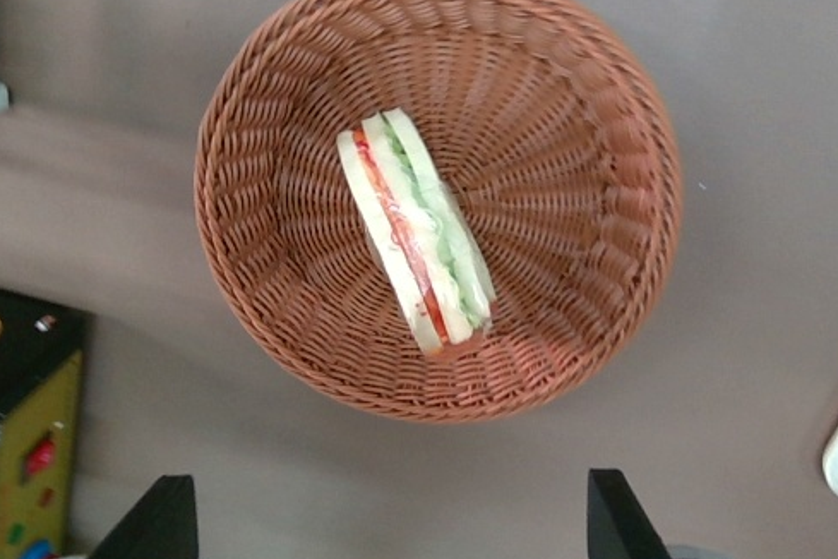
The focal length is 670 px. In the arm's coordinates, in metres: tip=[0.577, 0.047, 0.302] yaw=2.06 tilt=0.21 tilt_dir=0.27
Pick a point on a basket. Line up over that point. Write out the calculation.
Basket: at (569, 91)
Spot straight below the gripper: (431, 179)
Offset right in the image ≈ 0.085 m
Offset up in the image ≈ 0.041 m
Image right, in the arm's axes = (cos(yaw), sin(yaw)) = (cos(2.06), sin(2.06)) = (-0.470, 0.883)
Image up, in the arm's axes = (-sin(yaw), cos(yaw)) = (-0.883, -0.470)
Move = offset right * image right + offset up * image up = 0.085 * (-0.470, 0.883) + 0.041 * (-0.883, -0.470) = (-0.076, 0.056) m
Goal = tip + move = (0.577, 0.047) + (-0.076, 0.056) = (0.501, 0.103) m
Length of the move = sqrt((-0.076)^2 + 0.056^2) = 0.094 m
Lined up before the move (within 0.02 m)? 0.094 >= 0.02, so no
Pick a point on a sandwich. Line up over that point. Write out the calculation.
Sandwich: at (417, 230)
Spot straight below the gripper: (431, 179)
Offset right in the image ≈ -0.007 m
Offset up in the image ≈ -0.022 m
Image right, in the arm's axes = (cos(yaw), sin(yaw)) = (cos(2.06), sin(2.06)) = (-0.470, 0.883)
Image up, in the arm's axes = (-sin(yaw), cos(yaw)) = (-0.883, -0.470)
Move = offset right * image right + offset up * image up = -0.007 * (-0.470, 0.883) + (-0.022) * (-0.883, -0.470) = (0.023, 0.004) m
Goal = tip + move = (0.577, 0.047) + (0.023, 0.004) = (0.600, 0.051) m
Length of the move = sqrt(0.023^2 + 0.004^2) = 0.023 m
Lined up before the move (within 0.02 m)? 0.023 >= 0.02, so no
